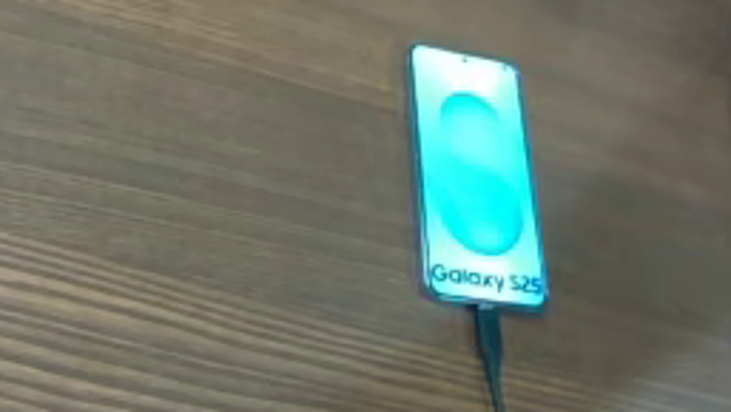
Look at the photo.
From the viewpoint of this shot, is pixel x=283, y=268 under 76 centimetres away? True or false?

True

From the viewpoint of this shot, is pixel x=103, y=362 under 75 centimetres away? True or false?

True

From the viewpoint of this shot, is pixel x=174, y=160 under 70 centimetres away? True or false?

True

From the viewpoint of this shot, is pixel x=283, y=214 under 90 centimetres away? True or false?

True

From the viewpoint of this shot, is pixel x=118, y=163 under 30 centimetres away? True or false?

False

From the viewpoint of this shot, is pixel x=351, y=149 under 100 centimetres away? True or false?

True

